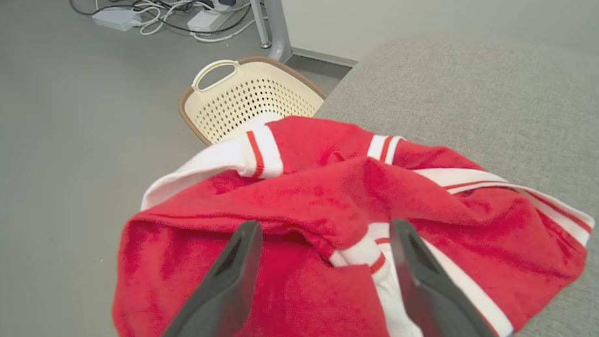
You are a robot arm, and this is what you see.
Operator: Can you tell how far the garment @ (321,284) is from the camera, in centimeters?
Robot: Estimated at 10.4cm.
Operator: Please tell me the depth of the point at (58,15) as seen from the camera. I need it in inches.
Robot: It's about 66.2in away.
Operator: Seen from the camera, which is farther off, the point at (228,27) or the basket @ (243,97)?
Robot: Farther: the point at (228,27)
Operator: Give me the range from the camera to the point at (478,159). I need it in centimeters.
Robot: It's 22.2cm away.
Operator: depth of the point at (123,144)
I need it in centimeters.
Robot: It's 97.3cm away.
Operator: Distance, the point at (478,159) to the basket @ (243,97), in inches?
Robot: roughly 24.4in
